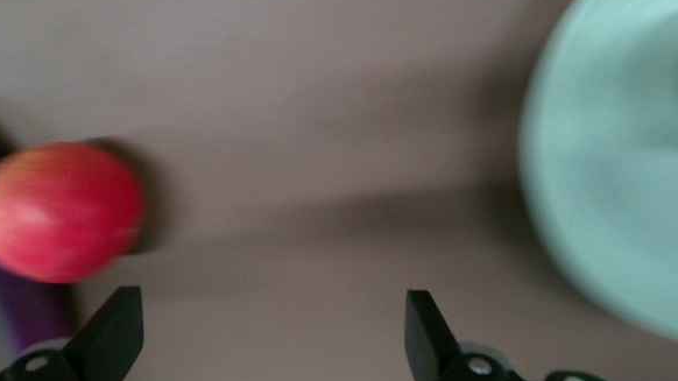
Approach-axis distance from fingertips to the eggplant, please. No need to be exact.
~119 mm.
Q: fingertip offset to the apple in gripper frame? No need to be exact.
Left: 116 mm, up: 16 mm, forward: 67 mm.
Where's the eggplant relative to the claw, left or right?
Left.
